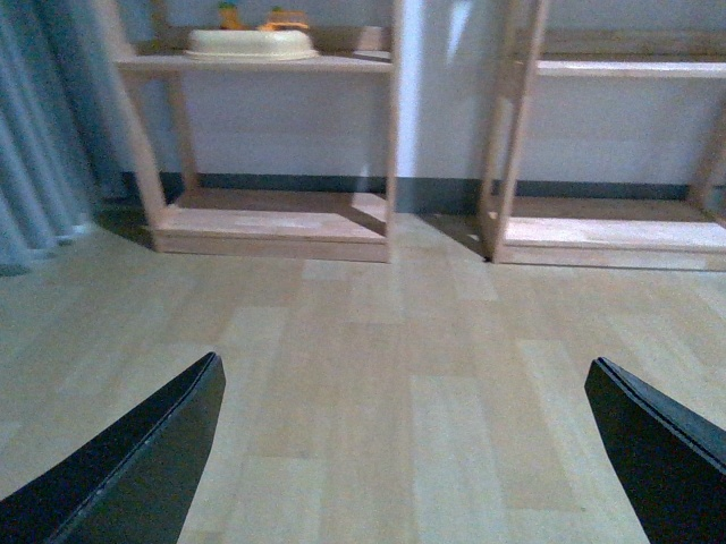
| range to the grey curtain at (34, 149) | 108.1 cm |
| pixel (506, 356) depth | 85.9 cm |
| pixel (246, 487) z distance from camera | 61.2 cm |
